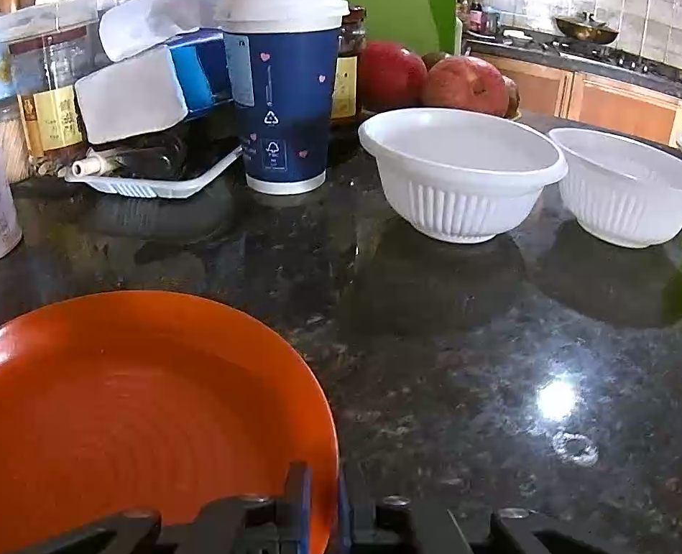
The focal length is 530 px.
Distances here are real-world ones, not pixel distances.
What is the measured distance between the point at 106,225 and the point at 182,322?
0.187 m

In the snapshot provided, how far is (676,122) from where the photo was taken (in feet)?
7.091

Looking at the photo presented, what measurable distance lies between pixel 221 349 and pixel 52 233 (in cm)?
22.6

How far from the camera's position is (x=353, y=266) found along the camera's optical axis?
30.7cm

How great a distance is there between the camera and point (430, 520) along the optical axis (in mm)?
82

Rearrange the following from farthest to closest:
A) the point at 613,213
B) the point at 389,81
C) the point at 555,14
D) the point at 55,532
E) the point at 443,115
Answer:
the point at 555,14
the point at 389,81
the point at 443,115
the point at 613,213
the point at 55,532

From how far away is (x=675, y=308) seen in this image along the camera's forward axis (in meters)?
0.287

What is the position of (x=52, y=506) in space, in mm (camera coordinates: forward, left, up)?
(144, 95, -72)

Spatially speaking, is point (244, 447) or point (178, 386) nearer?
point (244, 447)

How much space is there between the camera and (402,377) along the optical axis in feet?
0.760

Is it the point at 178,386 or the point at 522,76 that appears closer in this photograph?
the point at 178,386

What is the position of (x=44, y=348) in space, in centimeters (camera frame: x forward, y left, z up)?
(19.8, 12.4, -2.7)

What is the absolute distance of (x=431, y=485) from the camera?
7.19 inches

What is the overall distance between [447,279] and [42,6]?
1.271ft

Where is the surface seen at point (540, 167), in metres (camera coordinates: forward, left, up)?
(0.330, -0.129, 0.074)

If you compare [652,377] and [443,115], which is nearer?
[652,377]

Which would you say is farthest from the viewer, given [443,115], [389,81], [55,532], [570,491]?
[389,81]

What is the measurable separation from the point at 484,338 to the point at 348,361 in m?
0.070

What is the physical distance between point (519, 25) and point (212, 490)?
10.346ft

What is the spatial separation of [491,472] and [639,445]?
73 mm

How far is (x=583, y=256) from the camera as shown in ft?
1.080

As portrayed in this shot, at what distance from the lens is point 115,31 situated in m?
0.354

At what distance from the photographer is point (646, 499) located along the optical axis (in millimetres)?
174
